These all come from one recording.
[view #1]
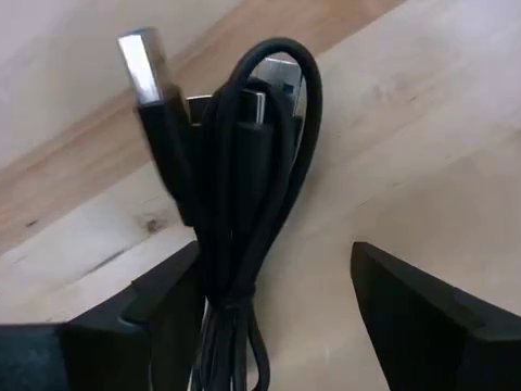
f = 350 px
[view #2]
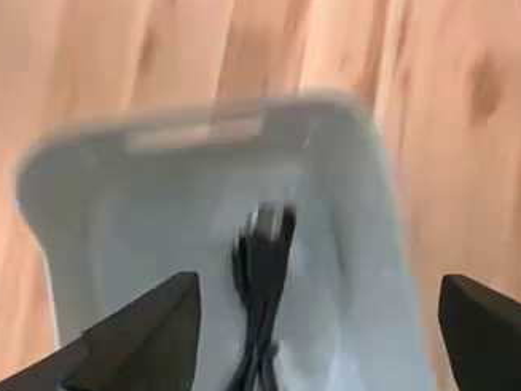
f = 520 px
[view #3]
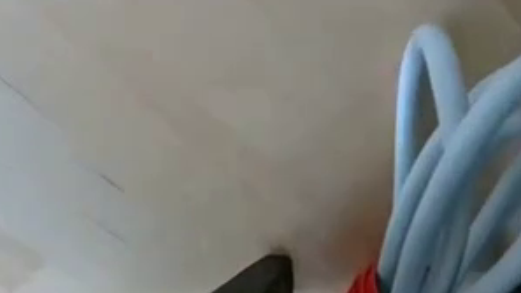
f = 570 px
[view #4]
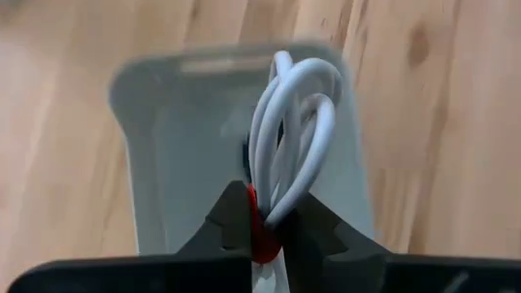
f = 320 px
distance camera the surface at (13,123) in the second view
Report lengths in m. 0.276 meters
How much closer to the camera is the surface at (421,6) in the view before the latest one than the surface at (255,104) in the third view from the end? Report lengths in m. 0.215 meters
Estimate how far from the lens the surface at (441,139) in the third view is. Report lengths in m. 0.072 meters
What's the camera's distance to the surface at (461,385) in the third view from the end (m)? 0.093 meters
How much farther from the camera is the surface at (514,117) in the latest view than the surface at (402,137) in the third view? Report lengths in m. 0.201 meters
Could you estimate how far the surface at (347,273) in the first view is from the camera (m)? 0.112 meters
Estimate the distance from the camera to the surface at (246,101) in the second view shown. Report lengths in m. 0.288 meters
